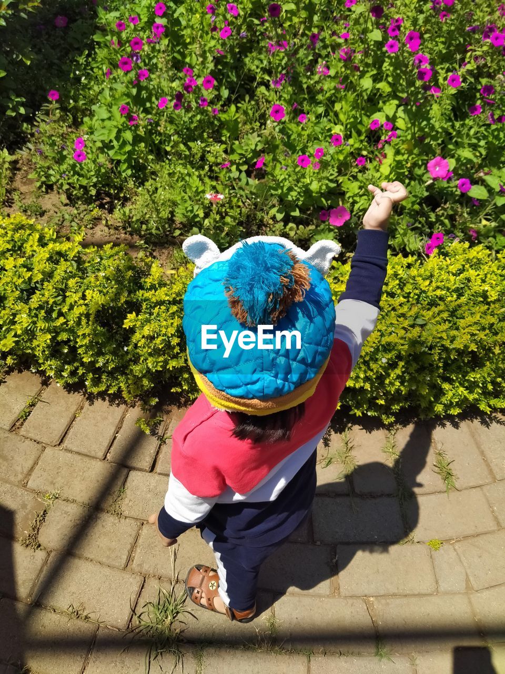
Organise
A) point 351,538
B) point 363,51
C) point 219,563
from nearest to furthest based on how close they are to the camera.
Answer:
point 219,563 → point 351,538 → point 363,51

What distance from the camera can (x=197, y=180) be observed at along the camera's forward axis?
322cm

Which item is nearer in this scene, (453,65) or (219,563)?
(219,563)

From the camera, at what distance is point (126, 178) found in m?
3.58

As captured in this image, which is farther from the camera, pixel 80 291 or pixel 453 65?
pixel 453 65

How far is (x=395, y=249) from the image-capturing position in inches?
130

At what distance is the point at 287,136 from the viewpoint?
132 inches

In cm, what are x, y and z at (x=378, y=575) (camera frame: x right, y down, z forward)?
(61, 115, 228)

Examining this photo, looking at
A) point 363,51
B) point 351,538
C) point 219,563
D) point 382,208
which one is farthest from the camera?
point 363,51

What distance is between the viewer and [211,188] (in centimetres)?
337

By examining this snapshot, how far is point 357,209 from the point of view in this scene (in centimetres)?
320

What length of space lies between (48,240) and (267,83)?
8.32 ft

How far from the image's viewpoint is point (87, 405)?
2.74 metres

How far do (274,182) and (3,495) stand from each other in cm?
242

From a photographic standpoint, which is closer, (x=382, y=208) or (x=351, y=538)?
(x=382, y=208)

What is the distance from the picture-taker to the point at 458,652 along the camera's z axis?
2100 mm

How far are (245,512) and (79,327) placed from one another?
4.80ft

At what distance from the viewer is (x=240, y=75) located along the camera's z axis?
4.09 metres

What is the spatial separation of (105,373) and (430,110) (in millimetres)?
2726

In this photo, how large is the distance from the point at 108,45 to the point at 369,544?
4547mm

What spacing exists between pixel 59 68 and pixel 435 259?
393 cm

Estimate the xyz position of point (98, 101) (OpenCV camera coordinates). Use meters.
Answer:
(-1.33, -2.03, 4.07)

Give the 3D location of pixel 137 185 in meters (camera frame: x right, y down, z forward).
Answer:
(-0.88, -1.15, 3.59)
